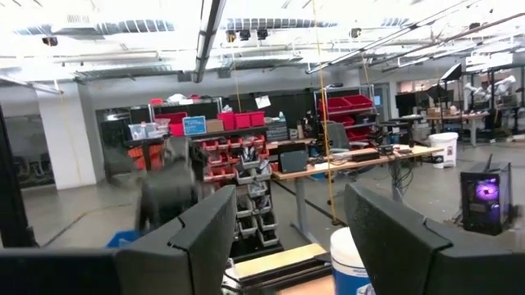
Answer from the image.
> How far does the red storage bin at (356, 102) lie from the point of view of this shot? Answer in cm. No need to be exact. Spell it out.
five hundred eight centimetres
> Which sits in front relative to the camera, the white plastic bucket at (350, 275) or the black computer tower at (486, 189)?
the white plastic bucket
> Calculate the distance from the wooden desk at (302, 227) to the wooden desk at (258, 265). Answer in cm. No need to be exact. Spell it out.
one hundred ninety-five centimetres
